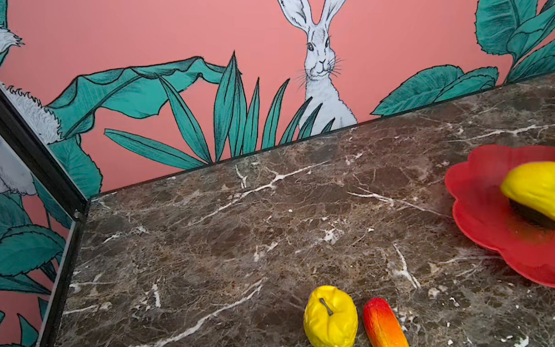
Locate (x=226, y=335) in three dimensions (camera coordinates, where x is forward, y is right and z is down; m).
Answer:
(0.387, -0.063, 0.193)

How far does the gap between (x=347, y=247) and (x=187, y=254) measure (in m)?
0.248

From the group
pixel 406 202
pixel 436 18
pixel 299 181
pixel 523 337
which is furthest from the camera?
pixel 436 18

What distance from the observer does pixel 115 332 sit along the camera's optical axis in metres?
0.413

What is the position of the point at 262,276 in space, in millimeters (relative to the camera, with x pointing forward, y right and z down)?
(440, -20, 140)

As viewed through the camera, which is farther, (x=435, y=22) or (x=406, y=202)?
(x=435, y=22)

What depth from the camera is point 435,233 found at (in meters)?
0.445

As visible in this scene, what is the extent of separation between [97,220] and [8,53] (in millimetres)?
265

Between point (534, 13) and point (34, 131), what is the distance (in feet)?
3.360

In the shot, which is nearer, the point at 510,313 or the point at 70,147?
the point at 510,313

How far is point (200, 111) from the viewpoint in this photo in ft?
2.026

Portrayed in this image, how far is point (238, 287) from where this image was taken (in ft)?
1.425

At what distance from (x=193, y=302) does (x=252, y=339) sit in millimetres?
102

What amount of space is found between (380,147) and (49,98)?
0.585 m

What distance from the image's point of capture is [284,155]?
63.6 cm

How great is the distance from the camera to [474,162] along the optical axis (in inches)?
18.78

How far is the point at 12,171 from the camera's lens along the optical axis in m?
0.525

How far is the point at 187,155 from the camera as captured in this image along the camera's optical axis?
66.1 cm

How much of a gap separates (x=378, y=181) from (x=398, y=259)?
156 millimetres

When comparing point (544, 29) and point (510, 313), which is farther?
point (544, 29)

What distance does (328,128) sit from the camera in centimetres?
71.1

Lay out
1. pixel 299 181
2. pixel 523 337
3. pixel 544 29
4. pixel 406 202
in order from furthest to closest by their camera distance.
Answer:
pixel 544 29, pixel 299 181, pixel 406 202, pixel 523 337

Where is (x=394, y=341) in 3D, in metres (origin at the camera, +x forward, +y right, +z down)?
(0.319, 0.129, 0.173)
